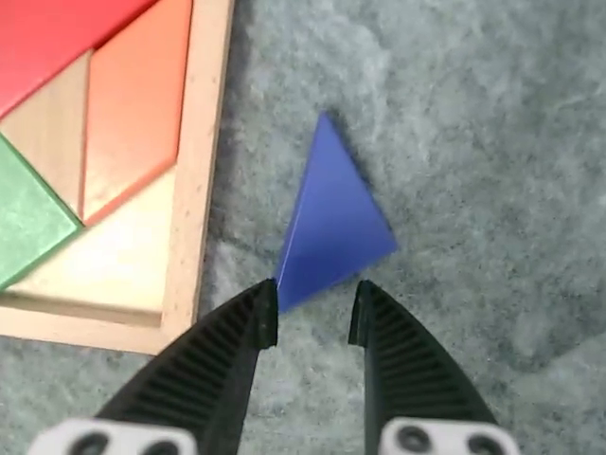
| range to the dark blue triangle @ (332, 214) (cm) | 13.3 |
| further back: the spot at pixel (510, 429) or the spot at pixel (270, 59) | spot at pixel (510, 429) |
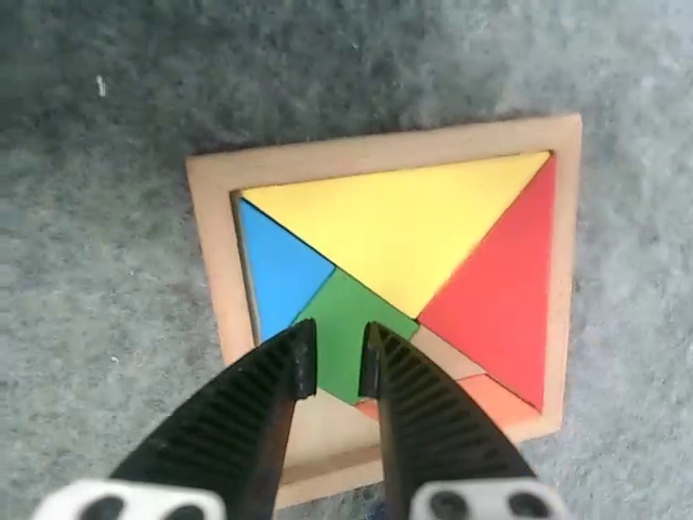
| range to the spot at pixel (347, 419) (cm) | 17.2 |
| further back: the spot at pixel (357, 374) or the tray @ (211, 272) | spot at pixel (357, 374) |
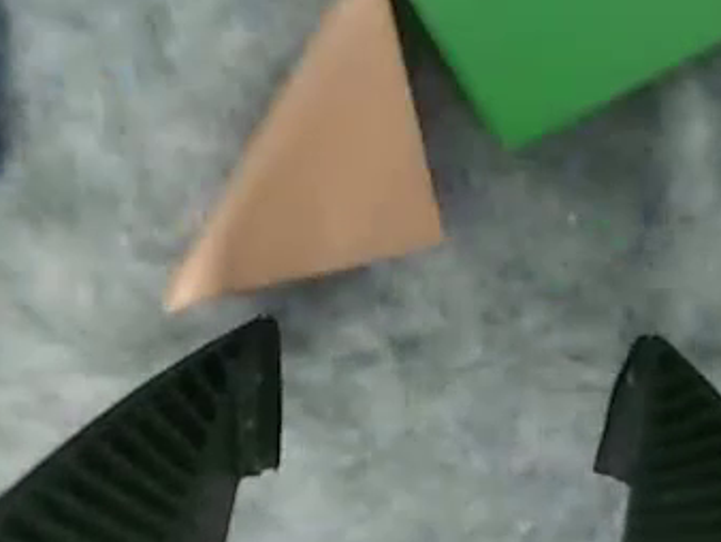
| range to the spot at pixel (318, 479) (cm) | 13.7 |
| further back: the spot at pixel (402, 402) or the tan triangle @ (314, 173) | spot at pixel (402, 402) |
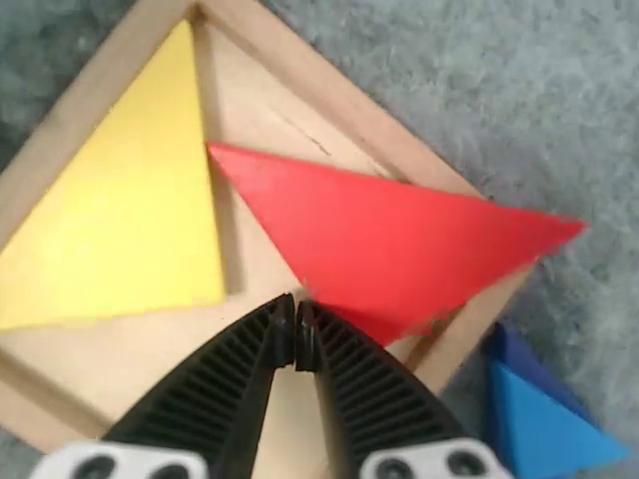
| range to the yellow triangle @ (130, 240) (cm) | 11.3 |
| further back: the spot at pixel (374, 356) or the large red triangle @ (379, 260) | large red triangle @ (379, 260) |
